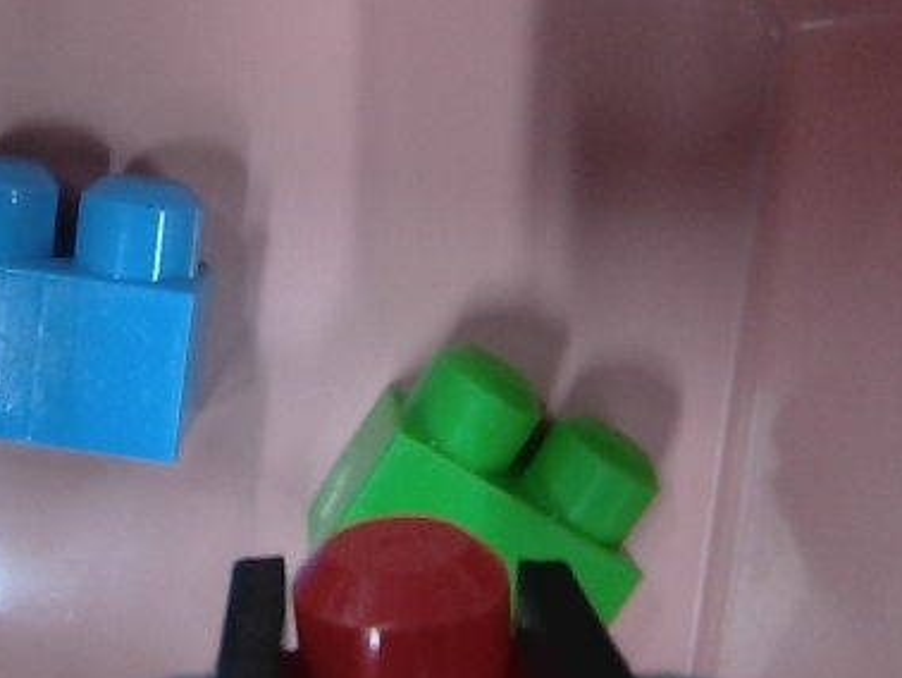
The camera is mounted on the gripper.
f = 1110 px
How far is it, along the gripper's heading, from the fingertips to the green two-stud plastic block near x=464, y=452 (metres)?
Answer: 0.08m ahead.
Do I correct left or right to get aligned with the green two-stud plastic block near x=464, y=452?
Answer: Right, as far as I can tell.
